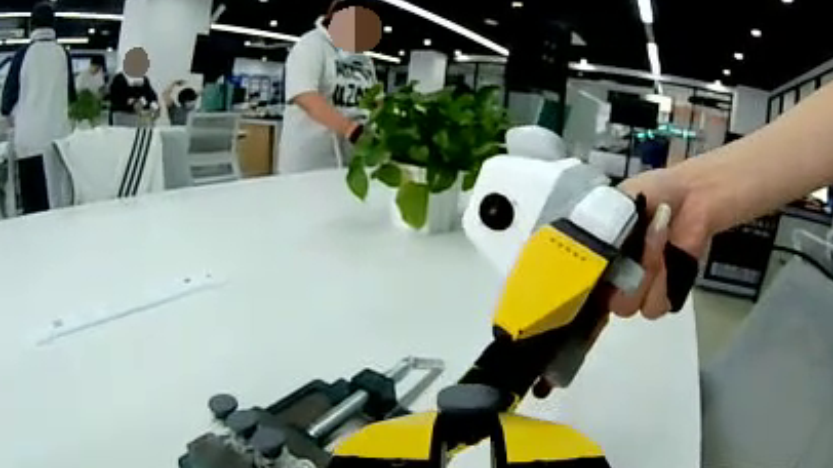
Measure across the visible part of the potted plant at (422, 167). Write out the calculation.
Real span ≈ 25.9 cm
Opposite edges: (411, 226), (439, 89)
Span in the image = √((439 − 411)² + (226 − 89)²) = 140 px
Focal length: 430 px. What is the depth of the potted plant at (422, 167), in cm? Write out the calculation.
Depth = focal length × real span / span in the image = 430 × 25.9 / 140 = 79.5 cm
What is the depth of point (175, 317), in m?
0.414
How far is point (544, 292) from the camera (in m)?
0.146
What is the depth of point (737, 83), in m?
4.749
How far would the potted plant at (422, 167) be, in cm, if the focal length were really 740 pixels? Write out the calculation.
Depth = focal length × real span / span in the image = 740 × 25.9 / 140 = 136.9 cm
